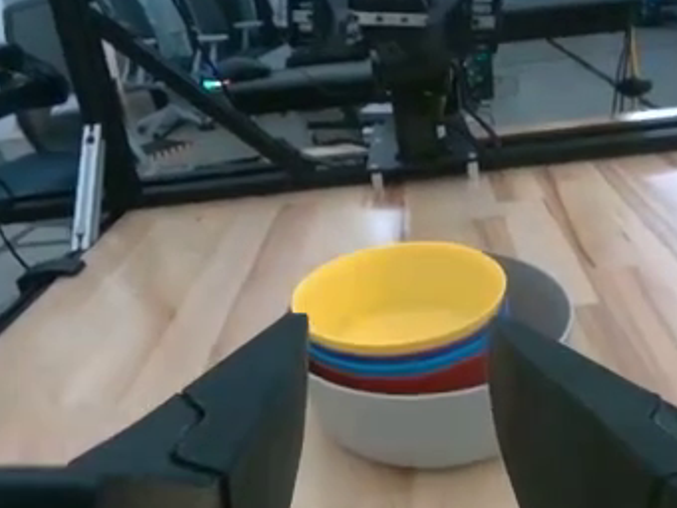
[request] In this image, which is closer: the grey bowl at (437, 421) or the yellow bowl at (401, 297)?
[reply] grey bowl
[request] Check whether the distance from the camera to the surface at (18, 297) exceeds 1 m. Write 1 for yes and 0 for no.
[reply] 0
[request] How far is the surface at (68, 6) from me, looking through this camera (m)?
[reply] 0.684
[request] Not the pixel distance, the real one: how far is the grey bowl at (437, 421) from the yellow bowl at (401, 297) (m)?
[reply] 0.102
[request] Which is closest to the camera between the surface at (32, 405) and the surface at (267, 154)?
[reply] surface at (32, 405)
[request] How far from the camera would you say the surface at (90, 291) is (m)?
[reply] 0.587
